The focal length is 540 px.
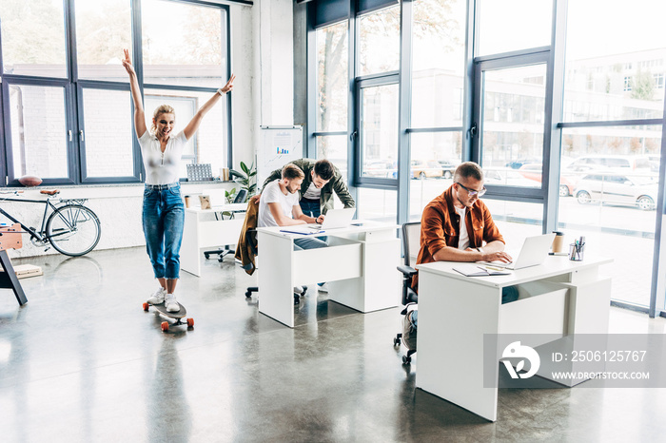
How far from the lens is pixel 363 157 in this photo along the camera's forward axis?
766cm

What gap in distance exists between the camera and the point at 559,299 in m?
3.21

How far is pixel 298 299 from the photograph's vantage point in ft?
16.6

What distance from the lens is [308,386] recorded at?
3260 mm

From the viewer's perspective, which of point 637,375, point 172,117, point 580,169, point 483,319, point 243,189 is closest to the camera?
point 483,319

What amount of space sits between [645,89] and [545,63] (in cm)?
96

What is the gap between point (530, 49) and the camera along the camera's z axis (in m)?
5.35

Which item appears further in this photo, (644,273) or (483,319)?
(644,273)

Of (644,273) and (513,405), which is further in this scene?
(644,273)

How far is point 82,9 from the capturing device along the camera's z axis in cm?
753

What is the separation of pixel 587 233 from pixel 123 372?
13.9 feet

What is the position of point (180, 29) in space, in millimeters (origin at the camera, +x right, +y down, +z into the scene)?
(-2386, -2996, 8430)

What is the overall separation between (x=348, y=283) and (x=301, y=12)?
17.5 feet

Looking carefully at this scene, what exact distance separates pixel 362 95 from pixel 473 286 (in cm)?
526

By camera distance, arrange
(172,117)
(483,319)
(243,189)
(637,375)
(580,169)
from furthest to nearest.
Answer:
(243,189) → (580,169) → (172,117) → (637,375) → (483,319)

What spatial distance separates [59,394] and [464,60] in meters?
5.09

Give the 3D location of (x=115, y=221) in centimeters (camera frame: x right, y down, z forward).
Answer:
(-320, 1, 795)

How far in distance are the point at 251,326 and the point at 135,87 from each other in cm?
210

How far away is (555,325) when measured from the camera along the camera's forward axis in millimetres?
3223

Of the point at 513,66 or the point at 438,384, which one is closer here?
the point at 438,384

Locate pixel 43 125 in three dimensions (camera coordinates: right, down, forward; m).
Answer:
(-3.96, -1.32, 7.38)

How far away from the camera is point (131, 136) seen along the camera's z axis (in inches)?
316

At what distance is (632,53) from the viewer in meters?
4.73
